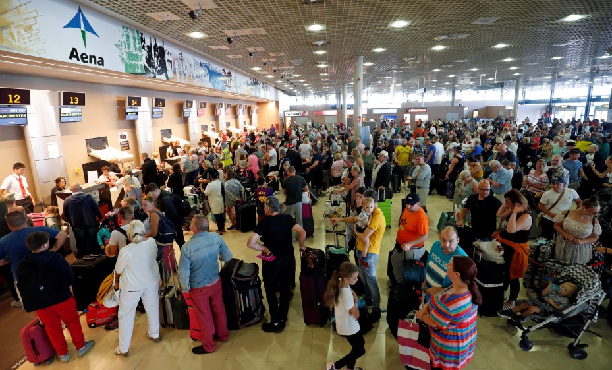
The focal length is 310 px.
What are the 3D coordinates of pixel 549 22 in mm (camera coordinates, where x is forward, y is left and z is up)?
(7249, -5637, 3761)

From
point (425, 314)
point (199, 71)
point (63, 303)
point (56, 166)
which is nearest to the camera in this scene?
point (425, 314)

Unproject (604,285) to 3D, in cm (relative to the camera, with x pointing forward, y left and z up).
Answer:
(339, -325, -109)

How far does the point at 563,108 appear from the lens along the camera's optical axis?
30779mm

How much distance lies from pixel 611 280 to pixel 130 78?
932 cm

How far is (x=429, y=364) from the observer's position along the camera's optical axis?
112 inches

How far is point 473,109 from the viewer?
33604mm

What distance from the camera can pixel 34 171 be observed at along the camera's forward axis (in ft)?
23.4

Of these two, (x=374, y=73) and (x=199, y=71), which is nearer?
(x=199, y=71)

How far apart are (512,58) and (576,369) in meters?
13.4

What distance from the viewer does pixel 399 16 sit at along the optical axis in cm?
653

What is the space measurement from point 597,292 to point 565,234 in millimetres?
783

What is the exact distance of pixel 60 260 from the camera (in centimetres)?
314

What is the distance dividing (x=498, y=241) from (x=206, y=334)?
3535 millimetres

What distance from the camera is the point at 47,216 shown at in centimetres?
522

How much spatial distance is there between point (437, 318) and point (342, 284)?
0.77 m

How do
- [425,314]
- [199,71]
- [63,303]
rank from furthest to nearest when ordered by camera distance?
[199,71] → [63,303] → [425,314]

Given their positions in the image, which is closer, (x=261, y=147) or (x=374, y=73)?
(x=261, y=147)

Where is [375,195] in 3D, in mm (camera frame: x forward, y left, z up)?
(3936, -872, -134)

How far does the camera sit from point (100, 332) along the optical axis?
12.5 feet

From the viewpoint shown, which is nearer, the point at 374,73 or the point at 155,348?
the point at 155,348

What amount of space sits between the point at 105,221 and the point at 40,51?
2.79 m

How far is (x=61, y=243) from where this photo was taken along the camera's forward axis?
379cm
